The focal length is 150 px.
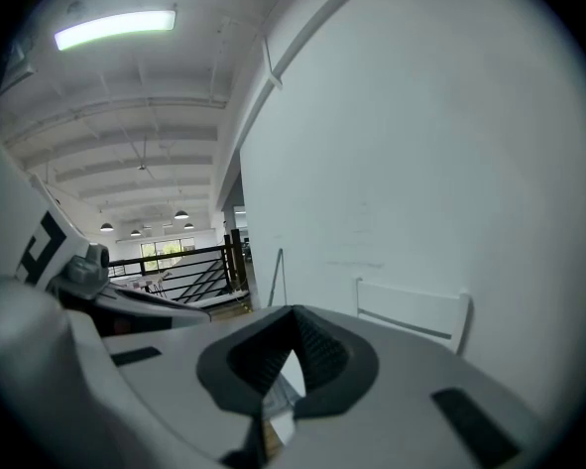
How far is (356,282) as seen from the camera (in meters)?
0.49

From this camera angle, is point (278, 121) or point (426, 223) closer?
point (426, 223)

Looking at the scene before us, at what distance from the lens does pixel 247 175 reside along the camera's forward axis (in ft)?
4.65

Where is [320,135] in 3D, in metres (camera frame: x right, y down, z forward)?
(0.116, -0.415, 0.550)

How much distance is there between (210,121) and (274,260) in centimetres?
328.4

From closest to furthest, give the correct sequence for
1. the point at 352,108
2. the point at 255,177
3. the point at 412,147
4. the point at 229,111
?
the point at 412,147 → the point at 352,108 → the point at 255,177 → the point at 229,111

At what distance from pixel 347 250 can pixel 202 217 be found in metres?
5.88

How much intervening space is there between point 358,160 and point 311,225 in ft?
1.13

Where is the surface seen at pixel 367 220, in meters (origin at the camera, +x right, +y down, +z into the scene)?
(0.237, -0.043, 0.446)

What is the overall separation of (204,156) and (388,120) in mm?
4633

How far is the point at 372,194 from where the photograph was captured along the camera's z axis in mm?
418

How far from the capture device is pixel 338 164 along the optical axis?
1.659ft

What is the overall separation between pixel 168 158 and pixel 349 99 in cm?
478.5

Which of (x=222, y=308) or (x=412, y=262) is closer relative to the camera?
(x=412, y=262)

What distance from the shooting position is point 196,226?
5075 mm

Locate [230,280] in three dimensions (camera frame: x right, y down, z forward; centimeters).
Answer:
(-116.2, 85.4, 263.0)

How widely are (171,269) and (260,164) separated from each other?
2174 millimetres

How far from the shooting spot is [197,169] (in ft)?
13.12

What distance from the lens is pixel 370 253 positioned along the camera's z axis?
44.8 centimetres

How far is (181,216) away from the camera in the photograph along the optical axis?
481.2 centimetres

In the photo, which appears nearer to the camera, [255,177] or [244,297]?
[255,177]

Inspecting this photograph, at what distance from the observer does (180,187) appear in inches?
176.27

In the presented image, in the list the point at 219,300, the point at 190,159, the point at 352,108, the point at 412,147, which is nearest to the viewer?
the point at 412,147
